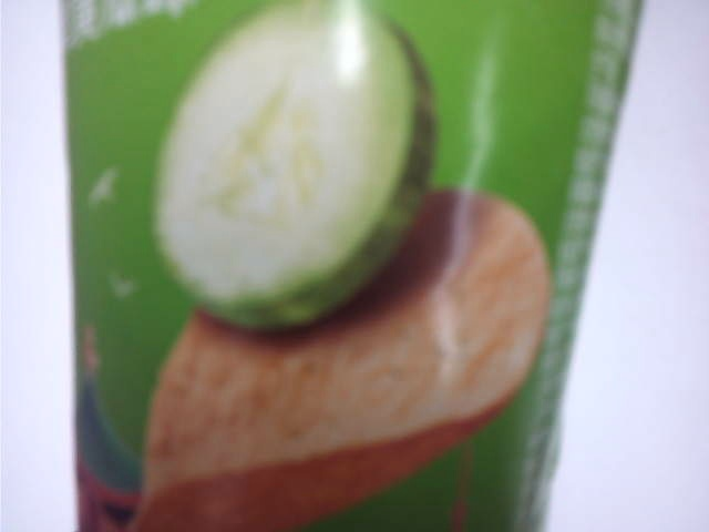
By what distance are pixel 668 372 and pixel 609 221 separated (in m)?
0.08

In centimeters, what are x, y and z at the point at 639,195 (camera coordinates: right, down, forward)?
(14.3, -3.7, 26.1)

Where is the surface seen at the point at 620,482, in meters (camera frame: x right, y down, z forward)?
(0.128, 0.107, 0.252)

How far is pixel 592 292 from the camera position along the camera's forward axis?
260 mm

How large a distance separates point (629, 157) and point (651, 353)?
10.1 cm

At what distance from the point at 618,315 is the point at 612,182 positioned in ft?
0.23

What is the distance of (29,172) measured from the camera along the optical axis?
0.942 feet

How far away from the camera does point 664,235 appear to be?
259 mm

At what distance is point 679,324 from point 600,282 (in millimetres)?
43

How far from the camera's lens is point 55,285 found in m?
0.28

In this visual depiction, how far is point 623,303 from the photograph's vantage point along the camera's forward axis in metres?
0.26

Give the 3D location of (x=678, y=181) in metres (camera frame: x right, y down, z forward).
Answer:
(0.162, -0.044, 0.260)

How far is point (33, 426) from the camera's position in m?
0.28

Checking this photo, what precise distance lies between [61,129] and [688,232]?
1.131 feet

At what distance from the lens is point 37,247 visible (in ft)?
0.93

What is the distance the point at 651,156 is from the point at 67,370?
33.2 centimetres

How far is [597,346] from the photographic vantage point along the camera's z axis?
0.26 metres

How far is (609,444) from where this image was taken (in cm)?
25.4
